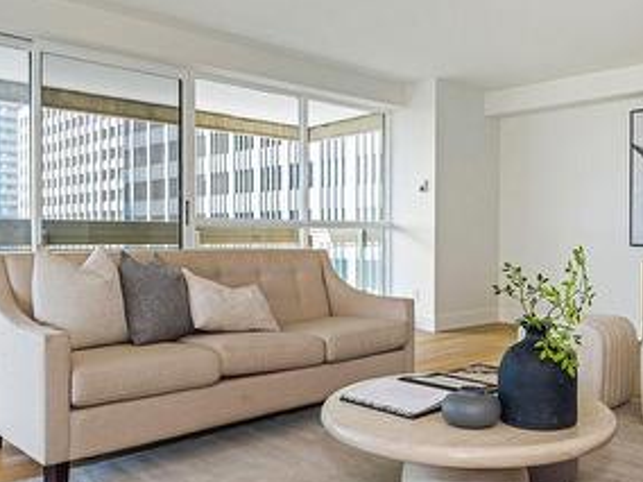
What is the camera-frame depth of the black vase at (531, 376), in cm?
178.4
